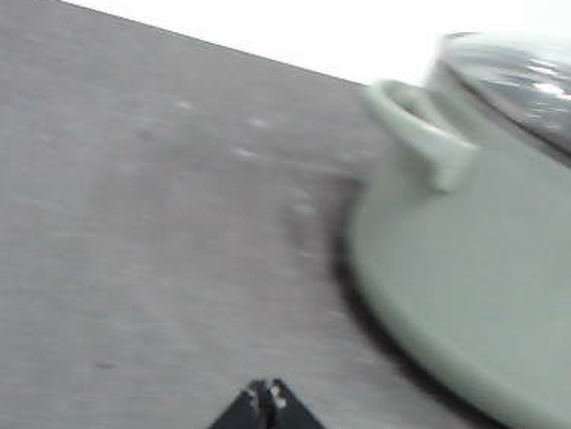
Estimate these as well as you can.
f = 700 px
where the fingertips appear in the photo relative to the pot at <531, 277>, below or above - Below
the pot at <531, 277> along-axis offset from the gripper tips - 16.4 cm
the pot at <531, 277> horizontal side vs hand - Right
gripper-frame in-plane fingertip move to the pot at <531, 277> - Right: 11.4 cm and down: 4.0 cm
